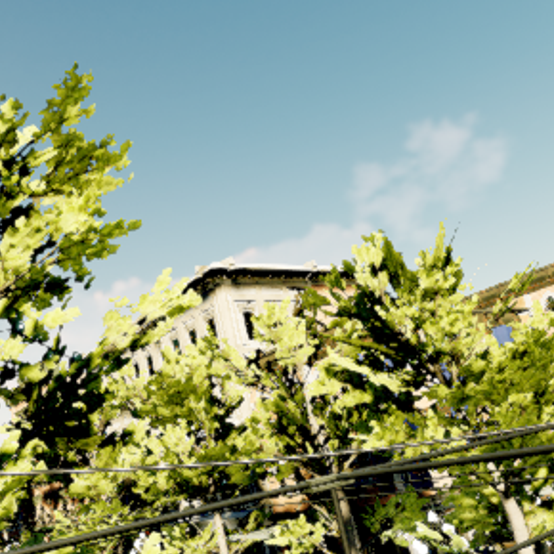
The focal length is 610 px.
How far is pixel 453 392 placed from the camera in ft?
41.0

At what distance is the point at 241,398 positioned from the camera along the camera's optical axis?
2359 cm

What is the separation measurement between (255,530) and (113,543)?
7527 mm

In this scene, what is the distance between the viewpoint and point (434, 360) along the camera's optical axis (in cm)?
1435

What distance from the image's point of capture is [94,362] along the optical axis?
6.51 meters

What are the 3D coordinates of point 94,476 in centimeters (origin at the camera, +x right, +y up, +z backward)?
(-822, -897, -2568)

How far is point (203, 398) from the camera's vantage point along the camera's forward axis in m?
19.8

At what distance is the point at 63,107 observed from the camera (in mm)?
6484

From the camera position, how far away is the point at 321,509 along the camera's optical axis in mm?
18262

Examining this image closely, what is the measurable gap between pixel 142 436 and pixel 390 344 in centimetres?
1862

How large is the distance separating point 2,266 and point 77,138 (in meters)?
2.71

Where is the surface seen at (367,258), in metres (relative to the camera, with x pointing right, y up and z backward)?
(1.80, 0.30, -13.38)

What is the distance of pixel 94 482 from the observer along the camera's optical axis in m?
25.6

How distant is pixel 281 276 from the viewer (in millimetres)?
29306

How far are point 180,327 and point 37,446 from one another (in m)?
8.77

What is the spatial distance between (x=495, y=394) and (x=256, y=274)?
16.6 metres

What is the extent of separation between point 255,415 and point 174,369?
192 inches

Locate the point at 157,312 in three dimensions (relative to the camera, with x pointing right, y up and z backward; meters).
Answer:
(-1.39, -0.42, -6.82)
